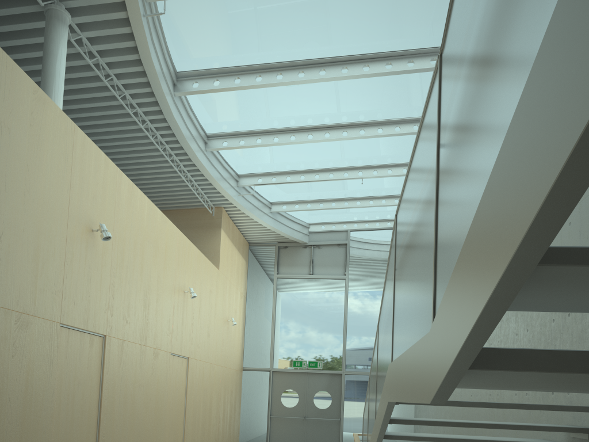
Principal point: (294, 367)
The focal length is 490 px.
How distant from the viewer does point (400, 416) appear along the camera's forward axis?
13.0 meters

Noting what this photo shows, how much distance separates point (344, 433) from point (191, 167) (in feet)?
25.0

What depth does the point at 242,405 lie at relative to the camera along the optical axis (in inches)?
531

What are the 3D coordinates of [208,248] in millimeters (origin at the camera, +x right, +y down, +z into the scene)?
(-1901, -2630, 10804)

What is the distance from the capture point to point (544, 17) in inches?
30.6

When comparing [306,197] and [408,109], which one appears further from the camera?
[306,197]

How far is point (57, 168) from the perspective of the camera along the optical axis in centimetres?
475

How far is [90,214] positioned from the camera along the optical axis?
17.6ft

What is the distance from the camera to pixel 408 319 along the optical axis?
239cm

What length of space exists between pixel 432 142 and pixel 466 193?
0.71 metres

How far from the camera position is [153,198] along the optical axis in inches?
404

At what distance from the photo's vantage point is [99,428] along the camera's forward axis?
18.9 ft

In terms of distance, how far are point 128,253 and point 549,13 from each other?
6194 millimetres

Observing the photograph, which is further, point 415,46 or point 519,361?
point 415,46

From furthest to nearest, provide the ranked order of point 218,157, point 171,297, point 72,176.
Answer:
point 218,157 > point 171,297 > point 72,176

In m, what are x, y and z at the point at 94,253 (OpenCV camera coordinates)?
(-2.24, -1.28, 5.49)

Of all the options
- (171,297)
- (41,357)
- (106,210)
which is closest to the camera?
(41,357)

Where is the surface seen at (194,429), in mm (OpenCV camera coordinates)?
(-1917, 1185, 9389)

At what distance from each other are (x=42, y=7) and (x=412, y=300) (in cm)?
535

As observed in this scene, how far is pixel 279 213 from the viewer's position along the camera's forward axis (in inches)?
488

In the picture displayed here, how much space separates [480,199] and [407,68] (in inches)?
268

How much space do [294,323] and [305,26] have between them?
8.02 meters

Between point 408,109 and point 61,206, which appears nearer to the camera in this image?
point 61,206
